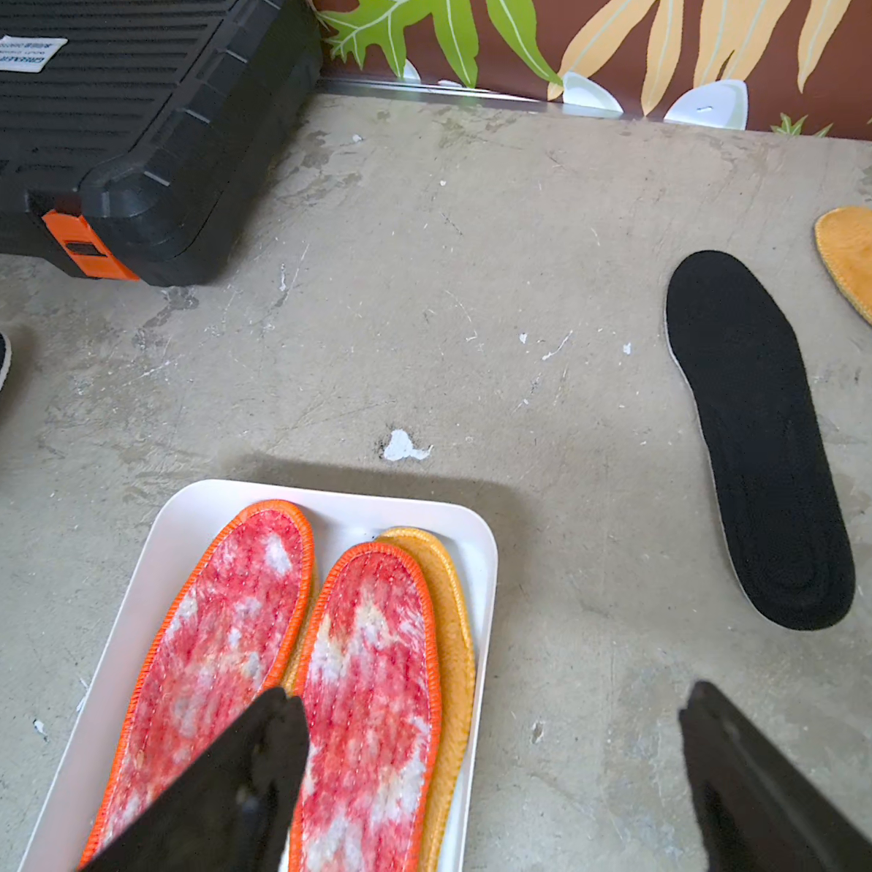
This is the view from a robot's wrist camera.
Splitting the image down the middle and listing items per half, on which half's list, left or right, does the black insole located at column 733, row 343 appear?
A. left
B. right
B
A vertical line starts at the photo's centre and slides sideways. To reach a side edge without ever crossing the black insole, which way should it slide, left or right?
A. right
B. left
B
